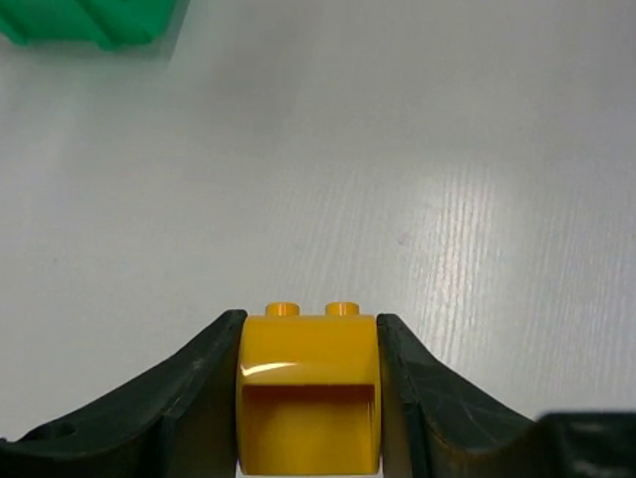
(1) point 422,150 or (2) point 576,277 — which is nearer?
(2) point 576,277

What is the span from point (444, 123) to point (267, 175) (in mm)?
127

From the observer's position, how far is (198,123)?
0.435 metres

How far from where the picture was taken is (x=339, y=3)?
445mm

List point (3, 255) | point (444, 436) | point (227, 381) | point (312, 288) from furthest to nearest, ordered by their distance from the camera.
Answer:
1. point (3, 255)
2. point (312, 288)
3. point (227, 381)
4. point (444, 436)

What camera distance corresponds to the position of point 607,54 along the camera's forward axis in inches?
14.84

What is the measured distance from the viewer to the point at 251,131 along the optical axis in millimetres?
422

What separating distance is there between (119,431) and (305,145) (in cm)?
34.5

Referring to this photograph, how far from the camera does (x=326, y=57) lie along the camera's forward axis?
430 millimetres

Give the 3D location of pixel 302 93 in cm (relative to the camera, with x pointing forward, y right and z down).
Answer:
(42.3, -1.1, -10.6)

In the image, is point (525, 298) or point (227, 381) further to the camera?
point (525, 298)

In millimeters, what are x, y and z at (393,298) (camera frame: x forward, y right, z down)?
(354, 47, 37)

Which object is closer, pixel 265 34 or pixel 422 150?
pixel 422 150

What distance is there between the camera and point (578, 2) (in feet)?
1.300

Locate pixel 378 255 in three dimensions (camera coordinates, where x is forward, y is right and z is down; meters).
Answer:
(0.365, 0.039, 0.011)

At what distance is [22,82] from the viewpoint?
1.620ft

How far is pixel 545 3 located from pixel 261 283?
278mm

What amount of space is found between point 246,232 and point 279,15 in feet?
0.597

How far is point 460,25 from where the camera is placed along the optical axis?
41.2 centimetres

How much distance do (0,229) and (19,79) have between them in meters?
0.138

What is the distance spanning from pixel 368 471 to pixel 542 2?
0.380m

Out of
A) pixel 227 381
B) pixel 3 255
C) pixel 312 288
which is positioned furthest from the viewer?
pixel 3 255

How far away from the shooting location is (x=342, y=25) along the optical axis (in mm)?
437
